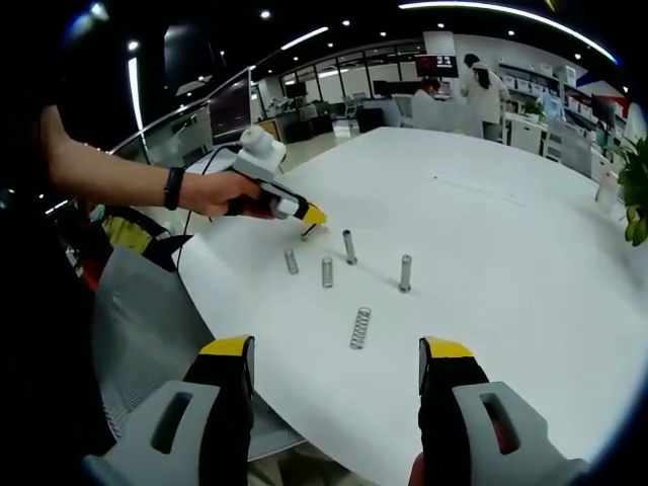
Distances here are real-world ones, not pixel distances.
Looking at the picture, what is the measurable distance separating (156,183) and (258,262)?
0.230m

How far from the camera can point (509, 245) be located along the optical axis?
27.8cm

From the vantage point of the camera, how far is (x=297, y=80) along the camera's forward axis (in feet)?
14.735

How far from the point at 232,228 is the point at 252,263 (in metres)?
0.179

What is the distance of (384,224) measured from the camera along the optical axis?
15.28 inches

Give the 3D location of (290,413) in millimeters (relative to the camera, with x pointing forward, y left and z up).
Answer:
(177, 45, -179)

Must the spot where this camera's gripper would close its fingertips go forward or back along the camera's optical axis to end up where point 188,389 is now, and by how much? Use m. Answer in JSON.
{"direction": "back", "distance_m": 0.075}

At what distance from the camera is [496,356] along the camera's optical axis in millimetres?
167

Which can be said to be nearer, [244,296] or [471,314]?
[471,314]

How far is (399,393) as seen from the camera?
0.176 m

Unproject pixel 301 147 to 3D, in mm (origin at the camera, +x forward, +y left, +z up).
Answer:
(4088, 645, 2081)

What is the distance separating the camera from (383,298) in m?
0.272

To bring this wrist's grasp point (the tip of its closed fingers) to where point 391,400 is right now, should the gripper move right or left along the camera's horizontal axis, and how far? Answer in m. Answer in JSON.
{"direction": "right", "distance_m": 0.056}

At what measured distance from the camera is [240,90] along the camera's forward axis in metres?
0.453

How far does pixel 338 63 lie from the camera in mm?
4075

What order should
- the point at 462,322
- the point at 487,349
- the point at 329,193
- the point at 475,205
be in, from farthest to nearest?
the point at 329,193 > the point at 475,205 > the point at 462,322 > the point at 487,349

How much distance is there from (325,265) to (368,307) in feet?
0.330

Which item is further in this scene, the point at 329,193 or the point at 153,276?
the point at 329,193

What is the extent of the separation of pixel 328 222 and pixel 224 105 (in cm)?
56.2

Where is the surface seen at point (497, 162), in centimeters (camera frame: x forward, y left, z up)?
(53.5, -57.2, 29.4)

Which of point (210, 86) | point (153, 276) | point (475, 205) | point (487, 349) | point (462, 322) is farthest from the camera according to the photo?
point (210, 86)

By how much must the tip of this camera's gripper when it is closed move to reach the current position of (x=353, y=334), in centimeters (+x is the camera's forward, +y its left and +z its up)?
(11.4, -2.2, -4.2)

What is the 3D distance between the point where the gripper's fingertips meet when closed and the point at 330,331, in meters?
0.132

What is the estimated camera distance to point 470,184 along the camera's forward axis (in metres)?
0.445

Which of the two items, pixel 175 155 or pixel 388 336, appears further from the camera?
pixel 175 155

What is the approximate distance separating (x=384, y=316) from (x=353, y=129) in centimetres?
522.6

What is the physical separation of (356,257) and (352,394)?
0.676ft
